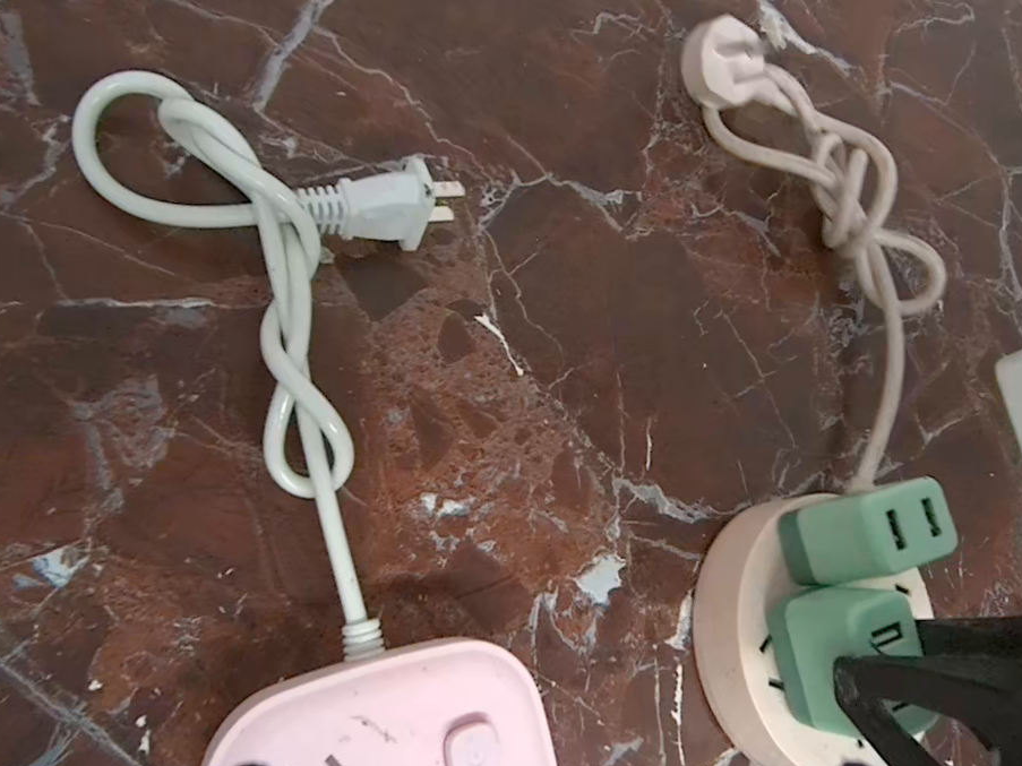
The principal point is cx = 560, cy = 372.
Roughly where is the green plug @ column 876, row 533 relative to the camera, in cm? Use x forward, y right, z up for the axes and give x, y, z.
(26.4, 11.0, -5.0)
